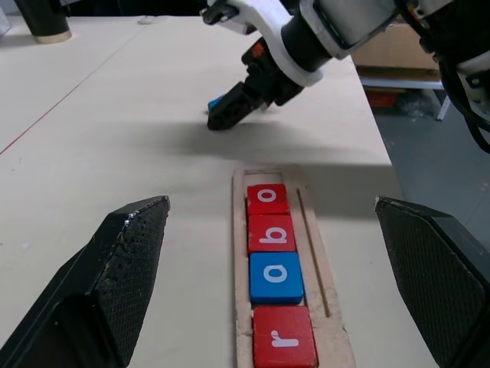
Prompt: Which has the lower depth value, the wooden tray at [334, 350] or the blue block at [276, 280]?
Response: the wooden tray

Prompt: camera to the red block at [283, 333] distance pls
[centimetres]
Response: 15.8cm

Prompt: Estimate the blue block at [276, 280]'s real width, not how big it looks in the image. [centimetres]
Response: 3.1cm

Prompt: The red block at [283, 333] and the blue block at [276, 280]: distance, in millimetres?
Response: 31mm

